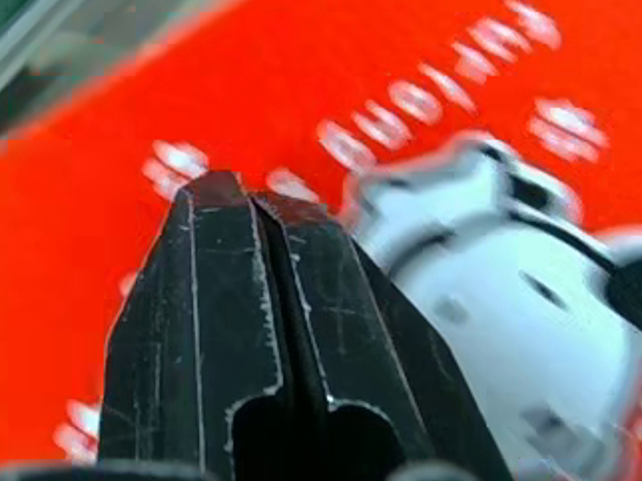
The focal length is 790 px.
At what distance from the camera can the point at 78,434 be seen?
0.11 metres

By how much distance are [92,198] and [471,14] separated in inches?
2.97

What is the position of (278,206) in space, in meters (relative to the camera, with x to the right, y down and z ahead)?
(-0.005, -0.004, 0.090)

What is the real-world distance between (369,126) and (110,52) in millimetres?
342

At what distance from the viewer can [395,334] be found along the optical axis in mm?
72

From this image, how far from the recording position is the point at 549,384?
0.400ft

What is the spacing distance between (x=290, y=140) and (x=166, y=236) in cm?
5.2

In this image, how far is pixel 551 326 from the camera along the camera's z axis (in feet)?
0.41

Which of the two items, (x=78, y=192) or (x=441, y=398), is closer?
(x=441, y=398)

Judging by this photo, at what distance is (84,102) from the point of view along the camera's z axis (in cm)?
12.9

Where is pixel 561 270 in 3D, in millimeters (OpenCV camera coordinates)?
(36, 4, 129)

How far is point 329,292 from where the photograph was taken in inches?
2.85

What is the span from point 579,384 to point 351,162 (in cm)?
4.7

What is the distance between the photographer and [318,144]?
0.432 feet

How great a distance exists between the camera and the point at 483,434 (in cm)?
6.6

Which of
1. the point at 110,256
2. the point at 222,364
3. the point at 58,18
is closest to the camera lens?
the point at 222,364

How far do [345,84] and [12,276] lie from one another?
6.4 cm

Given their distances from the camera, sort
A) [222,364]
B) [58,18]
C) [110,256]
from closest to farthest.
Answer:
1. [222,364]
2. [110,256]
3. [58,18]

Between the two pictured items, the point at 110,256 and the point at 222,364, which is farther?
the point at 110,256

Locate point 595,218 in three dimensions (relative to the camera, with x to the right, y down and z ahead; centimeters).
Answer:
(4.3, -0.4, 13.3)

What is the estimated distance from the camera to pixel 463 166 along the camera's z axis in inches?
5.26

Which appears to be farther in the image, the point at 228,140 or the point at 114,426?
the point at 228,140
